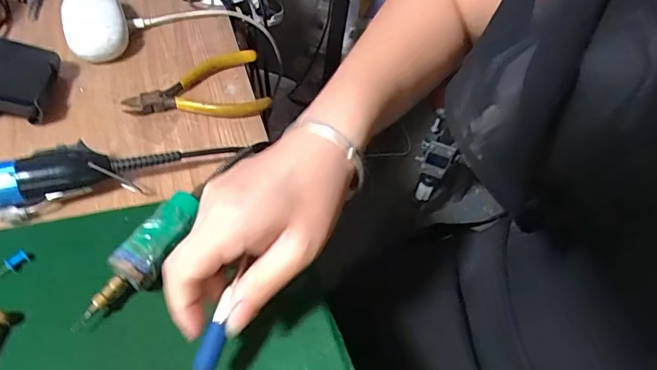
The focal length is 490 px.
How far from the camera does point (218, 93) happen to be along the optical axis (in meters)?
0.43

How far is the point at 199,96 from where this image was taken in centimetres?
42.1

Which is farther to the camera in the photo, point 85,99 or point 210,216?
point 85,99

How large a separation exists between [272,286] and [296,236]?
0.093 ft

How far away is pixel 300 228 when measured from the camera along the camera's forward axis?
9.55 inches

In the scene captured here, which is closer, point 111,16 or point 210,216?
point 210,216

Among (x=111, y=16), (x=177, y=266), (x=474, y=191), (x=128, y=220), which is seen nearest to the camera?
(x=177, y=266)

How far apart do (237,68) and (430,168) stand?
2.322 feet

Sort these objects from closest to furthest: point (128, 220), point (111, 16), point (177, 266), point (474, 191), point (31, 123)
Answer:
point (177, 266)
point (128, 220)
point (31, 123)
point (111, 16)
point (474, 191)

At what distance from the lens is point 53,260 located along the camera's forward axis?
308mm

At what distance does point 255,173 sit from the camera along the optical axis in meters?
0.24

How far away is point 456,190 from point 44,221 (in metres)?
1.16

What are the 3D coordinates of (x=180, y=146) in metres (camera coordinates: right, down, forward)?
(-0.119, -0.031, 0.384)

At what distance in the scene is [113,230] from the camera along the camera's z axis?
0.32 metres

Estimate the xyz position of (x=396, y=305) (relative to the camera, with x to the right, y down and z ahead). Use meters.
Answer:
(0.063, 0.113, 0.470)

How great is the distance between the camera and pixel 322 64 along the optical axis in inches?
55.47

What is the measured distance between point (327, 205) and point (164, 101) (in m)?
0.21

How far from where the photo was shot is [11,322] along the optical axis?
274 mm

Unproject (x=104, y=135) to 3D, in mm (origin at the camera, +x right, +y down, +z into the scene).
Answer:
(-182, -41, 381)

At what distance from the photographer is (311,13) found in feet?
4.65

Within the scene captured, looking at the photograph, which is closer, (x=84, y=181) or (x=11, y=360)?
(x=11, y=360)

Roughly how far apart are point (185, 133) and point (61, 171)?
0.10m

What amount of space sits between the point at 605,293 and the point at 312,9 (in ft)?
4.06
